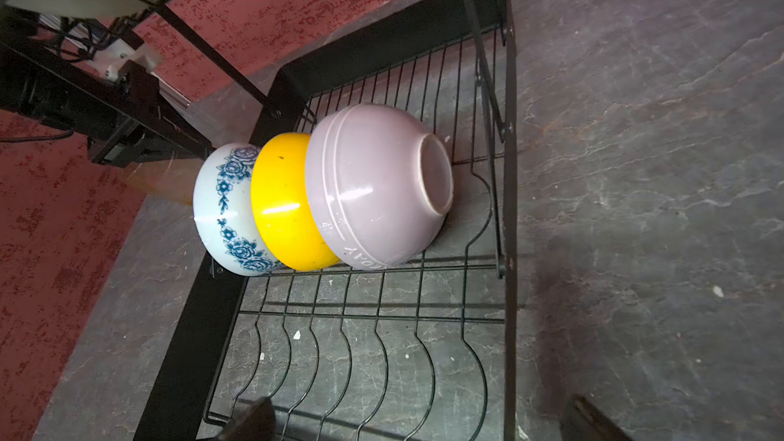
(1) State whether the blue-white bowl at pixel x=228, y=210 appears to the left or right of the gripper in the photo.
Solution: left
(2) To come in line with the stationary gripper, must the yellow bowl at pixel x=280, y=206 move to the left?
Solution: no
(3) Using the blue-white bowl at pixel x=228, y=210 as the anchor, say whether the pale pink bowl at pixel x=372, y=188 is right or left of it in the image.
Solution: right
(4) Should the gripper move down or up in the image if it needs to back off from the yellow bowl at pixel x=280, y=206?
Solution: down
